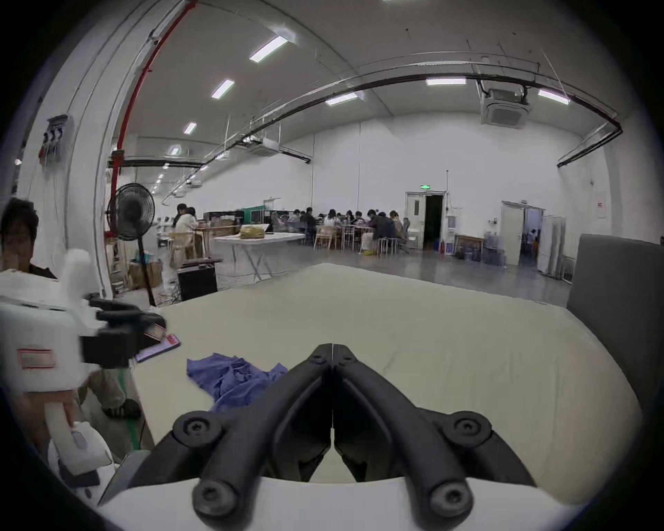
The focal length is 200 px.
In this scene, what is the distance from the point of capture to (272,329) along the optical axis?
0.636 metres

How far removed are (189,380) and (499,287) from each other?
14.893 ft

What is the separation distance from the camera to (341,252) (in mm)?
5544

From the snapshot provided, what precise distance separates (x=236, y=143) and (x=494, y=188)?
8988 mm

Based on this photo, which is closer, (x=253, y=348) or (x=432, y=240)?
(x=253, y=348)

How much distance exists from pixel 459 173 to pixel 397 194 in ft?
8.198

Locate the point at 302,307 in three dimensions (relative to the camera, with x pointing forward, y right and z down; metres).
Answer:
(0.831, -0.126, 0.178)

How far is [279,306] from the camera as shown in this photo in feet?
2.727

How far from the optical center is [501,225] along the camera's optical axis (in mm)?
4976

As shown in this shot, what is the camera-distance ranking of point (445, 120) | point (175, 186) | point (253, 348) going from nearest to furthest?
point (253, 348)
point (445, 120)
point (175, 186)

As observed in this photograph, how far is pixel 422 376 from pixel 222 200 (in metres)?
11.768

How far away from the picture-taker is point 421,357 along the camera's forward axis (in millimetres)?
496

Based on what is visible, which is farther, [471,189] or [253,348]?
[471,189]

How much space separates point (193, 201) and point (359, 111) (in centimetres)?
926.2

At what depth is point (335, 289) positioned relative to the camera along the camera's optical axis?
1080 millimetres

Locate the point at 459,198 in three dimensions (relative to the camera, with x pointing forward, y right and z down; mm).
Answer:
(5659, 4442, -2353)

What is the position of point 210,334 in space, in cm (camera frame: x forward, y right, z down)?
(56.0, -41.3, 23.1)

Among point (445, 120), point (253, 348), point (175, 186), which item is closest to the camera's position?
point (253, 348)

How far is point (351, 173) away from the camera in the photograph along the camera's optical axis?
7724mm

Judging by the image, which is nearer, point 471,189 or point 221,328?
point 221,328

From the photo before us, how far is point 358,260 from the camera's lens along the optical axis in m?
4.566

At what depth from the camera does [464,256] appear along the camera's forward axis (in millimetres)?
5365

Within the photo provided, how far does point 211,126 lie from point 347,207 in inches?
281.81
